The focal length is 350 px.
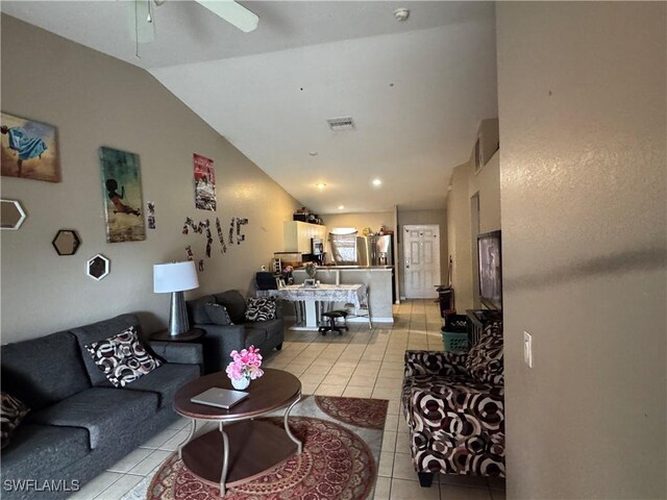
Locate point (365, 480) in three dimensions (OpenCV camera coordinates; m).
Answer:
(0.19, 1.42, 2.17)

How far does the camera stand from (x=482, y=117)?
428 centimetres

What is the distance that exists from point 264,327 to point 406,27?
355 centimetres

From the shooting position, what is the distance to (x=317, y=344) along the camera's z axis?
5.22 m

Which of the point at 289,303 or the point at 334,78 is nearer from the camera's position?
the point at 334,78

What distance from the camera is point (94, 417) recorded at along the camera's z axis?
7.36 ft

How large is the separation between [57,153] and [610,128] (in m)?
3.48

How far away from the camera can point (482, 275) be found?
3895 mm

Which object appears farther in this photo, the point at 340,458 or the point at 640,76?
the point at 340,458

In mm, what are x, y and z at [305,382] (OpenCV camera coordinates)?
(-292, 1404, 3746)

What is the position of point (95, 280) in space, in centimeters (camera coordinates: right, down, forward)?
(-209, 27, 311)

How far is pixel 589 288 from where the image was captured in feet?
2.51

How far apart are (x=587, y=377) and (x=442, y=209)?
832 cm

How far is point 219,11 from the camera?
1.97 m

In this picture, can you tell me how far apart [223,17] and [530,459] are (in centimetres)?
253

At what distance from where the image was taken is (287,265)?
22.6ft

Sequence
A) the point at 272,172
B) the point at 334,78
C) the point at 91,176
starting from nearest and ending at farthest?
the point at 91,176, the point at 334,78, the point at 272,172

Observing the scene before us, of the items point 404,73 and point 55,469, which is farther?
point 404,73

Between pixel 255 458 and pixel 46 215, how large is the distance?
2386 millimetres

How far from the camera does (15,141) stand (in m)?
2.50

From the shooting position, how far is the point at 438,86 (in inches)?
147

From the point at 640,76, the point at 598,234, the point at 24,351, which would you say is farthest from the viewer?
the point at 24,351

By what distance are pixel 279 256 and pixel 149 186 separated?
336 cm
